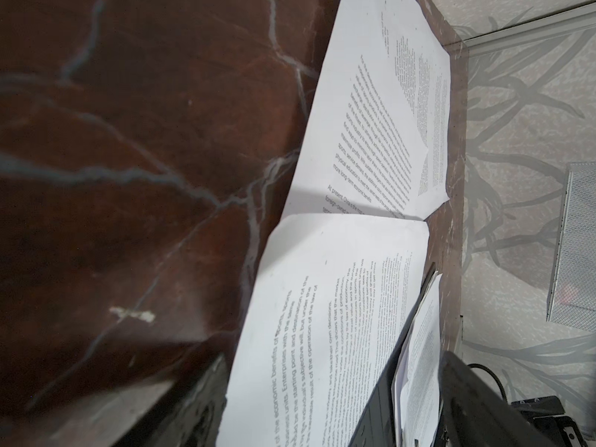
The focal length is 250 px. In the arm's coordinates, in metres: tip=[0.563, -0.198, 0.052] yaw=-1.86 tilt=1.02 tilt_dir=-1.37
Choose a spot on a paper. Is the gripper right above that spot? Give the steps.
Paper: at (337, 289)
Spot straight below the gripper: (269, 340)
Error right in the image ≈ 0.056 m
Error up in the image ≈ 0.008 m
Image right, in the arm's axes = (cos(yaw), sin(yaw)) = (cos(-1.86), sin(-1.86)) = (-0.285, -0.958)
Image up, in the arm's axes = (-sin(yaw), cos(yaw)) = (0.958, -0.285)
Move = error right × image right + error up × image up = 0.056 × (-0.285, -0.958) + 0.008 × (0.958, -0.285) = (-0.008, -0.056) m
New position = tip + move = (0.563, -0.198) + (-0.008, -0.056) = (0.555, -0.254) m
Distance to move = √((-0.008)² + (-0.056)²) = 0.057 m
Lined up (within 0.02 m)? 0.057 ≥ 0.02, so no
